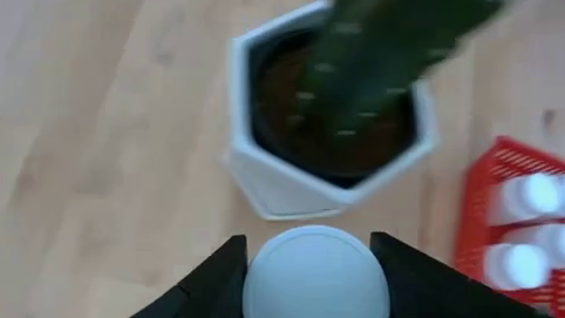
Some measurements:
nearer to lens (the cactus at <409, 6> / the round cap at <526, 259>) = The cactus
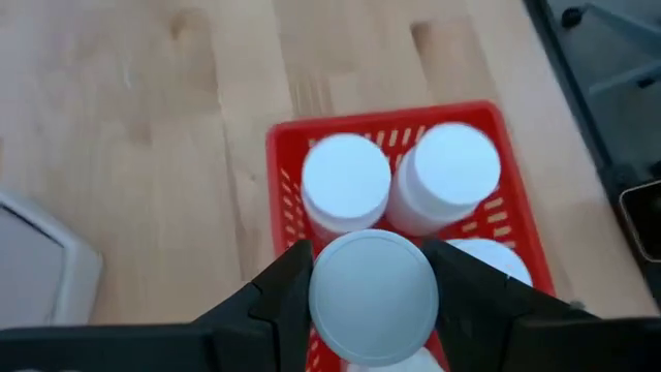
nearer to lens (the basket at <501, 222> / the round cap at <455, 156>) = The round cap
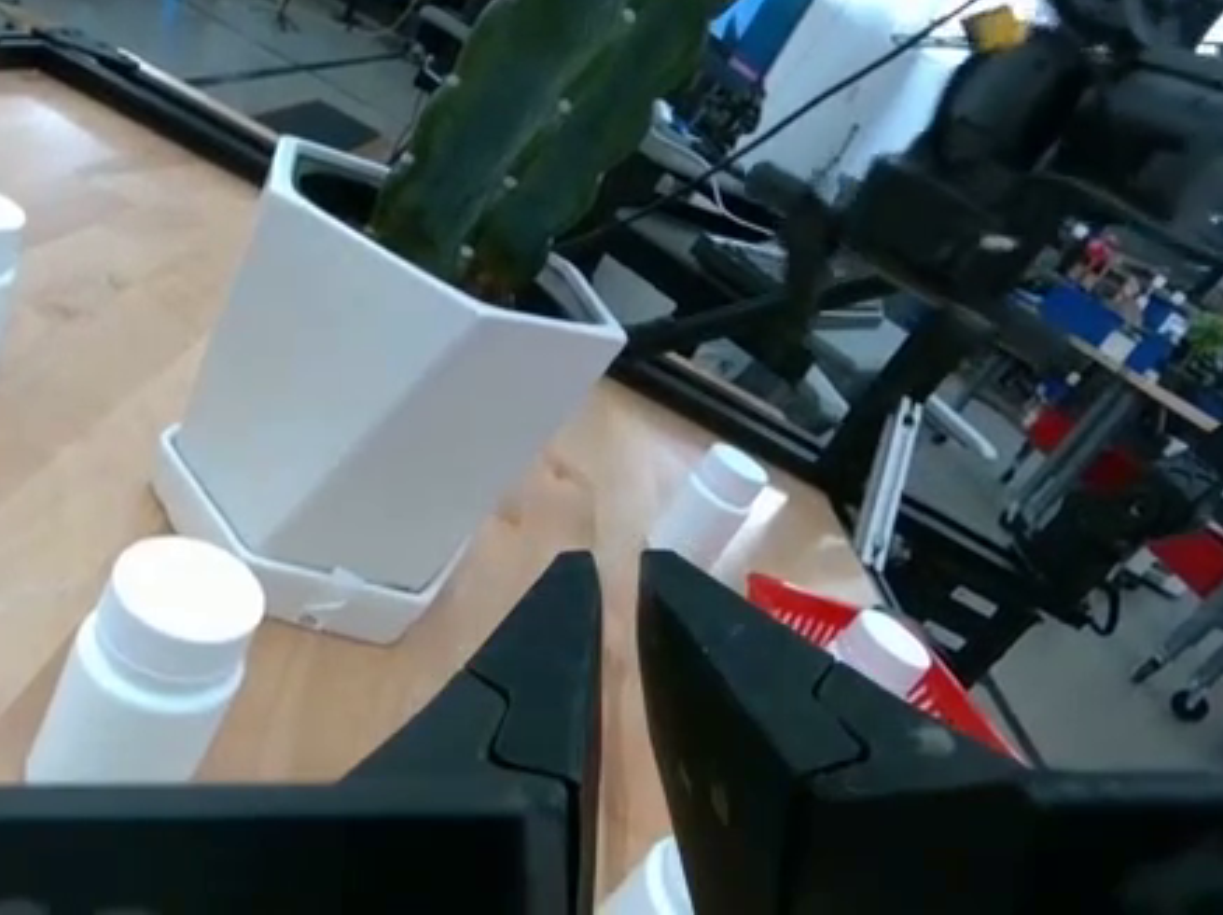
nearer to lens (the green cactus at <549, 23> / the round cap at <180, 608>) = The round cap
